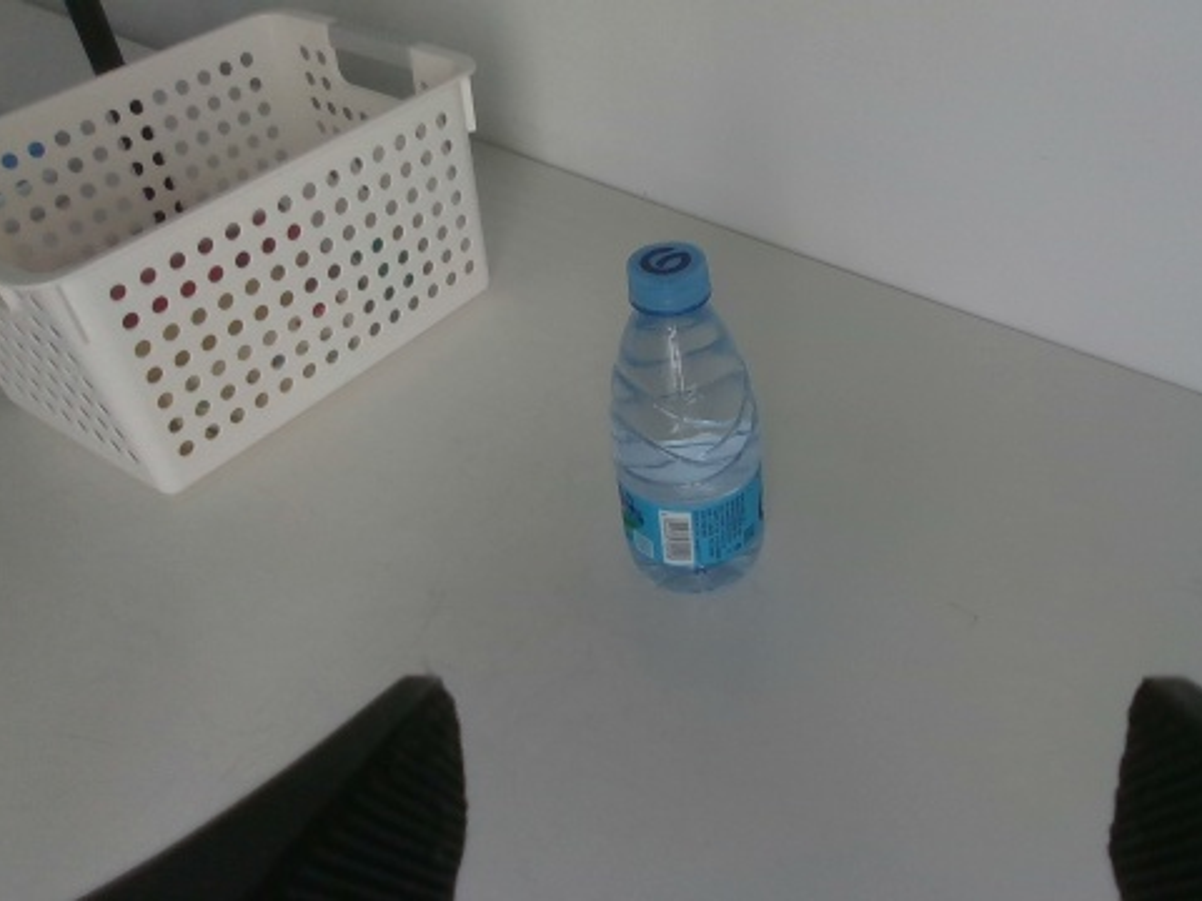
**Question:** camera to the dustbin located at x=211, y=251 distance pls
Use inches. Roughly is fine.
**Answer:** 21 in

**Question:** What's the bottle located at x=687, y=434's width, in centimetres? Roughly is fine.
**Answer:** 6 cm

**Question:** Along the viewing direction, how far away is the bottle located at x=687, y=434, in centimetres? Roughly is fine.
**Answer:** 46 cm

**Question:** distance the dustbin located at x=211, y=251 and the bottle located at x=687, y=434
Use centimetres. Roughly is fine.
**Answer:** 26 cm

